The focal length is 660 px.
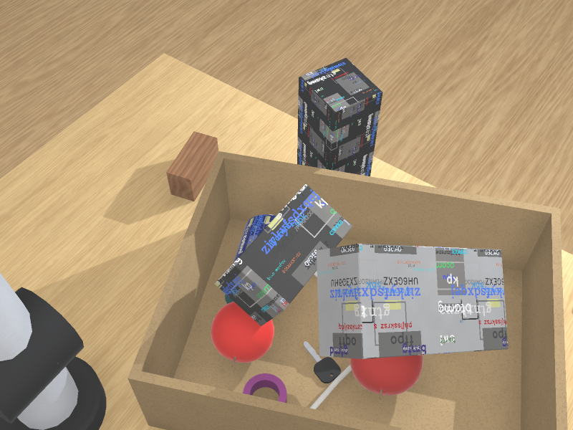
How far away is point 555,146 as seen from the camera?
223.0cm

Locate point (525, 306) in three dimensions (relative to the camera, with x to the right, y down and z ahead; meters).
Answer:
(0.283, 0.108, 0.787)

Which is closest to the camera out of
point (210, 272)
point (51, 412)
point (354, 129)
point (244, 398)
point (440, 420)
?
point (244, 398)

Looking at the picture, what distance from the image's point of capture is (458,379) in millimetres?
746

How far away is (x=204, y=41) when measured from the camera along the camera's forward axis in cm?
258.1

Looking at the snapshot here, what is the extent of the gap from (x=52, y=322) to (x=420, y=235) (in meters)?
0.446

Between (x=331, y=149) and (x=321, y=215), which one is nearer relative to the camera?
(x=321, y=215)

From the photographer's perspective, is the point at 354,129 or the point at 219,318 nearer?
the point at 219,318

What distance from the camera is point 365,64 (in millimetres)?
2493

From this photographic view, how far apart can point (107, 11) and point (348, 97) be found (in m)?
2.223

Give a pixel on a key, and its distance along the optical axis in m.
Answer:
(324, 365), 0.752 m

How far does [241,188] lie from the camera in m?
0.834

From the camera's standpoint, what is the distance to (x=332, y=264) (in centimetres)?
60.6

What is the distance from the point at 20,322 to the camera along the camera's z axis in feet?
1.880

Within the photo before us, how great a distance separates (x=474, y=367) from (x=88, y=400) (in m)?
0.426

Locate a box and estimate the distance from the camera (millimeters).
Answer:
(337,119), 744 millimeters

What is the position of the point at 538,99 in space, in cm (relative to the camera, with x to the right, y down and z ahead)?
(90.2, -41.1, 237.3)

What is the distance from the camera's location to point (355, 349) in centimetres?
57.0

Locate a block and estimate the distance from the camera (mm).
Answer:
[193,166], 888 mm
